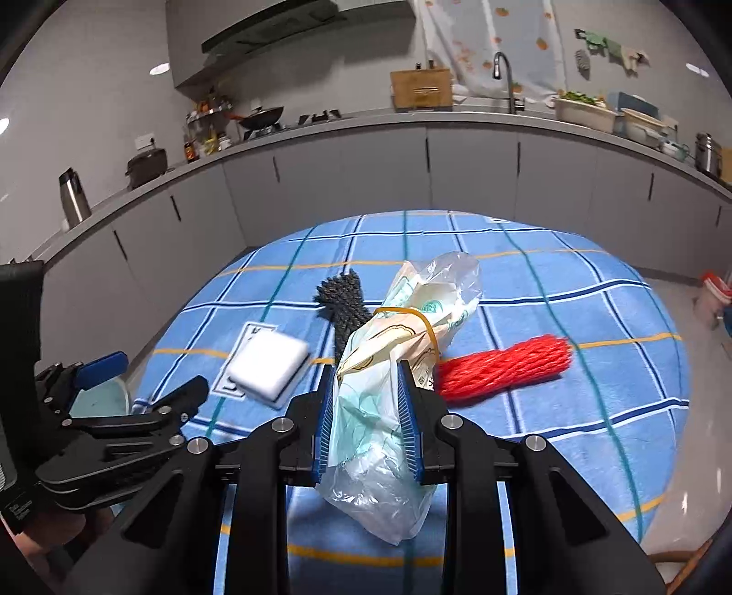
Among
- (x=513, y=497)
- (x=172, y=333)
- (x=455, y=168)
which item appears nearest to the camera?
(x=513, y=497)

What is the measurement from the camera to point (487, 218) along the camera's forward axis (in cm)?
42.7

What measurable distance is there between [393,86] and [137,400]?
5.993 ft

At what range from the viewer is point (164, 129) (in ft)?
4.66

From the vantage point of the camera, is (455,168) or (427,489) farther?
(455,168)

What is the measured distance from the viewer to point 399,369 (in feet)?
0.38

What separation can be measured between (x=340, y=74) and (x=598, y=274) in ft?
6.36

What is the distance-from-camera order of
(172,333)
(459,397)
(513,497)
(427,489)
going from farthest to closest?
(172,333) > (459,397) > (427,489) > (513,497)

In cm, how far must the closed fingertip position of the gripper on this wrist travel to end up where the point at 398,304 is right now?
4.4

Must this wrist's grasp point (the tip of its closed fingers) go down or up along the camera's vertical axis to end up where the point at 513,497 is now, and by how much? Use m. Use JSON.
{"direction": "down", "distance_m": 0.019}

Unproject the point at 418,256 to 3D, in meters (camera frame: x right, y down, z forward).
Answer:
(0.074, -0.057, 0.363)

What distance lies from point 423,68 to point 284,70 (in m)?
0.99

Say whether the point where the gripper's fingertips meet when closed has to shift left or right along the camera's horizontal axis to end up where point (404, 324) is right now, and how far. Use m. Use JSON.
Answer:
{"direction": "right", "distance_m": 0.018}

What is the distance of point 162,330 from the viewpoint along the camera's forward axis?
4.054ft

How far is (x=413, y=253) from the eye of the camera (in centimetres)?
37.0

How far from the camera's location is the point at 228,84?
1599 mm

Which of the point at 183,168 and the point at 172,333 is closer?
the point at 172,333

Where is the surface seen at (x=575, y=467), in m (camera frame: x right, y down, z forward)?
(0.141, 0.110, 0.121)

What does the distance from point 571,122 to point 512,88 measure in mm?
455

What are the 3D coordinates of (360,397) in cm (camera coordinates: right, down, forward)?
(-0.1, 3.9, 11.0)

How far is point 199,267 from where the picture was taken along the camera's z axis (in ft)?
4.82

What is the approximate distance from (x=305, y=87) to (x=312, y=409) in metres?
2.14

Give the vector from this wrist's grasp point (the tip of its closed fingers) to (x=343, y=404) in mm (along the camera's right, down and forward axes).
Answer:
(-9, 7, -18)

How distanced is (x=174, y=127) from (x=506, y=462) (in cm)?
248.1

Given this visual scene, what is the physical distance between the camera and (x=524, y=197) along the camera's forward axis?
1.13 metres

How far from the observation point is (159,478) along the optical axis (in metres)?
0.05

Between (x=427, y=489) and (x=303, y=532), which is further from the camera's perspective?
(x=303, y=532)
